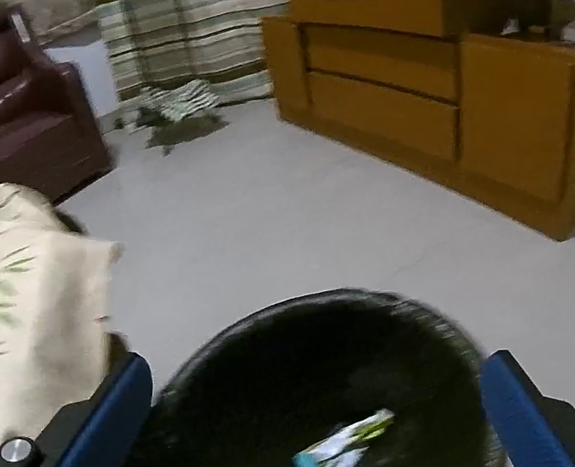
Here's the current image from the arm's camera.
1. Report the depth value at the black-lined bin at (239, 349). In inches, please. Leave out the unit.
13.9
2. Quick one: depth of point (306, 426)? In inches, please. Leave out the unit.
15.3
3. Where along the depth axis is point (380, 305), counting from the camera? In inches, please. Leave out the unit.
13.0
